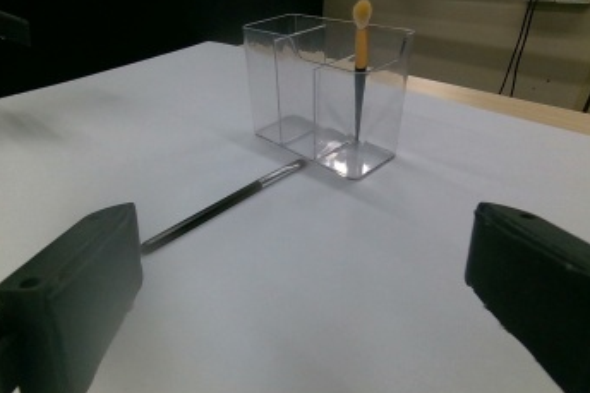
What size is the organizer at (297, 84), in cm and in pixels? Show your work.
True size ≈ 13.3 cm
Edge pixels: (248, 86), (401, 106)
Size in pixels = √((401 - 248)² + (106 - 86)²) = 154 px
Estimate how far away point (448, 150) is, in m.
0.316
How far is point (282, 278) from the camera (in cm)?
21.5
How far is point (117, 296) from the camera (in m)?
0.076
